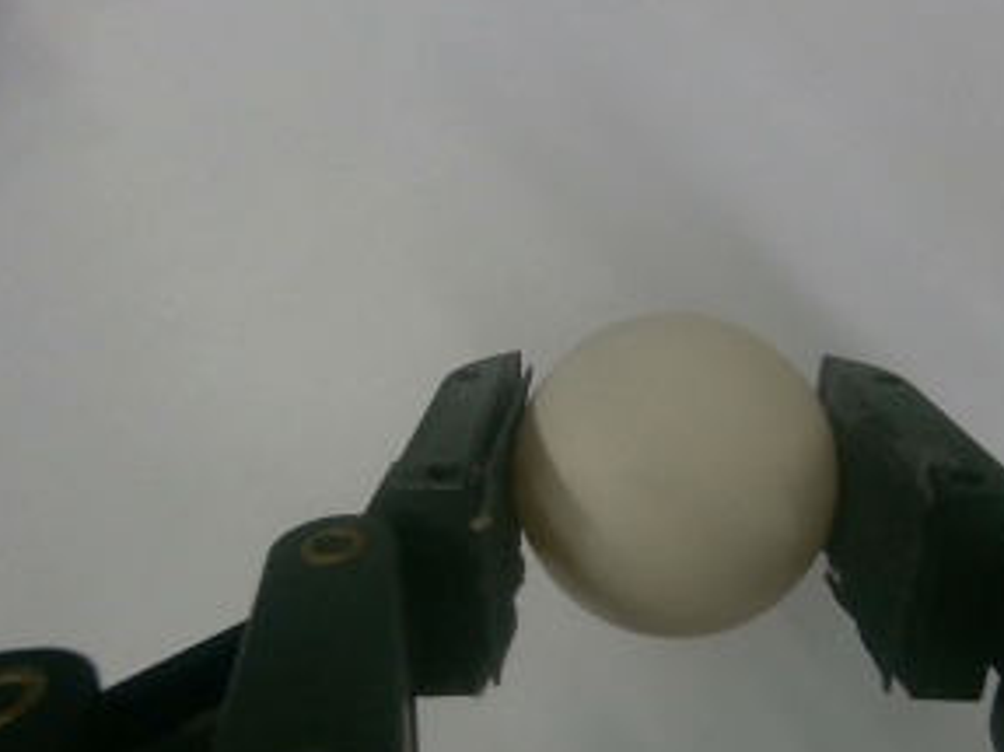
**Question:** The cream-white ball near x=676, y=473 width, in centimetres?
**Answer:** 3.8

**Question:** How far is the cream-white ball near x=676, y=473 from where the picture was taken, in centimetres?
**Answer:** 8.4

